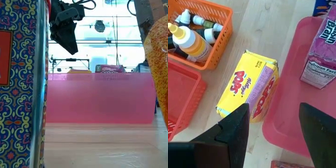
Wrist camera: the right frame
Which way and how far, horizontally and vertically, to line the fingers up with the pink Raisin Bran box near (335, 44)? 6.8 centimeters to the right and 3.4 centimeters up.
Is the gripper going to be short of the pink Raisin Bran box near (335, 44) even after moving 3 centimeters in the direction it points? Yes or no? Yes.
